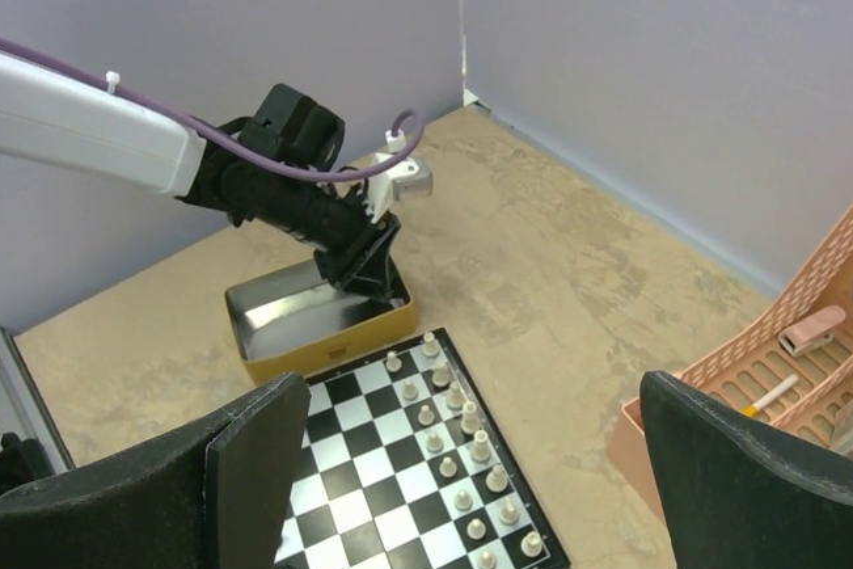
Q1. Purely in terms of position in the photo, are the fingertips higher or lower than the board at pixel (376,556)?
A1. In the photo, the fingertips appear higher than the board at pixel (376,556).

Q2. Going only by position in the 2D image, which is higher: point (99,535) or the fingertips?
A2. The fingertips are higher in the 2D image.

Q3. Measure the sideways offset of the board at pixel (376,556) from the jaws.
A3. 8.6 centimetres to the left, roughly.

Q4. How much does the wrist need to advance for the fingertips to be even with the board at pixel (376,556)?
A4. 6.8 centimetres in the pointing direction.

